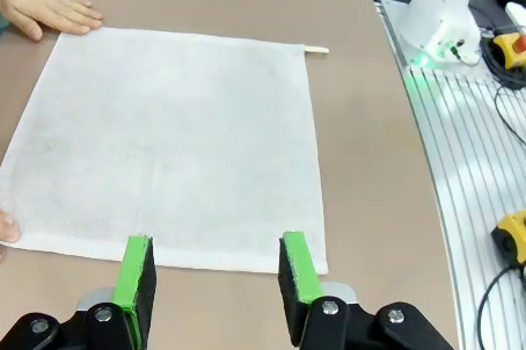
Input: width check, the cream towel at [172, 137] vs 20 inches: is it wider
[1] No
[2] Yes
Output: 1
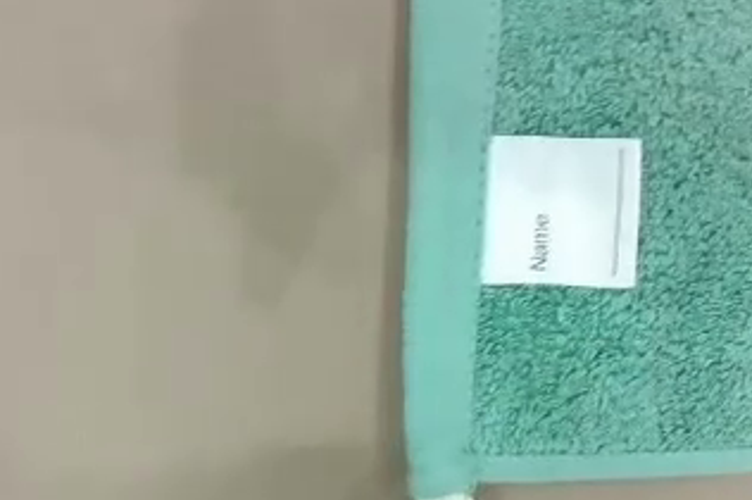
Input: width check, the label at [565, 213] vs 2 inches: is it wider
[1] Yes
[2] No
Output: 2
